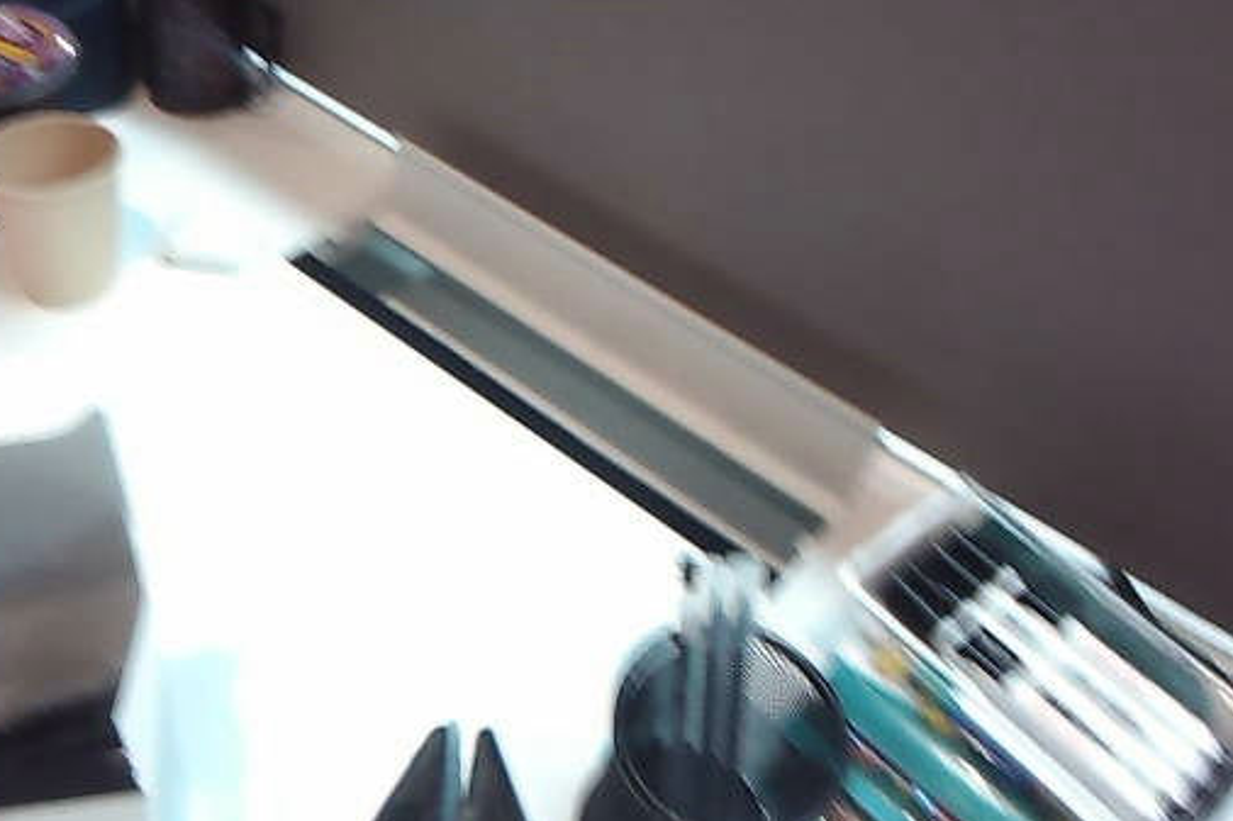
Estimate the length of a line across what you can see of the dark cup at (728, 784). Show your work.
Actual size: about 7.5 cm
Edge pixels: (612, 748), (817, 812)
Apparent size = sqrt((817 - 612)^2 + (812 - 748)^2) = 215 px
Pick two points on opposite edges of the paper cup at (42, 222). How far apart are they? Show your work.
Actual size: about 10.8 cm
Edge pixels: (42, 113), (42, 303)
Apparent size = 303 - 113 = 190 px
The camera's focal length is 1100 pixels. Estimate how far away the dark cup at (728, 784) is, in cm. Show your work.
Distance from the camera = focal length * actual size / apparent size = 1100 * 7.5 / 215 = 38.4 cm
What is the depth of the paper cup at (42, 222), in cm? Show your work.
Distance from the camera = focal length * actual size / apparent size = 1100 * 10.8 / 190 = 62.5 cm
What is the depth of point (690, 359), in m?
0.657
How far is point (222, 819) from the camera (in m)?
0.452
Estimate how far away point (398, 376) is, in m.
0.650
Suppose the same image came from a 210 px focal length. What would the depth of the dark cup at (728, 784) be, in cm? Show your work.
Distance from the camera = focal length * actual size / apparent size = 210 * 7.5 / 215 = 7.3 cm
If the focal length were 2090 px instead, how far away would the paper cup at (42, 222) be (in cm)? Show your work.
Distance from the camera = focal length * actual size / apparent size = 2090 * 10.8 / 190 = 118.8 cm
